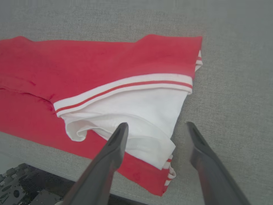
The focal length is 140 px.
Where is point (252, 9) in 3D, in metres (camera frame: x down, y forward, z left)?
(-0.111, 0.146, -0.137)

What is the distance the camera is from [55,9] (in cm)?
22.0

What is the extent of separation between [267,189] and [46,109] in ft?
0.913

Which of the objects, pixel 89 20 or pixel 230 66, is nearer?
pixel 230 66

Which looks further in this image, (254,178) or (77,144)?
(77,144)

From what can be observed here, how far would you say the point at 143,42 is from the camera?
153mm

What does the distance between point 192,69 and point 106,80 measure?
0.313 ft

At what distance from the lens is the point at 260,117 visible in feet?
0.423

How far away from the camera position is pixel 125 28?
18.2cm

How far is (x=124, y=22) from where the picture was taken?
184mm

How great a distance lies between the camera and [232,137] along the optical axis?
136 millimetres

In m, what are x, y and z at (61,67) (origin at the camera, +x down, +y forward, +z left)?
(-0.045, 0.192, 0.097)

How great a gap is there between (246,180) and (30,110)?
0.279m

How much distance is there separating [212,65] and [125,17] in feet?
0.413

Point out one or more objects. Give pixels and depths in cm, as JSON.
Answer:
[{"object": "garment", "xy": [86, 62], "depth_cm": 18.3}]

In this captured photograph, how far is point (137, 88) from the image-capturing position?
0.456 ft

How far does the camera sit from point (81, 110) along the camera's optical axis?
0.160 m
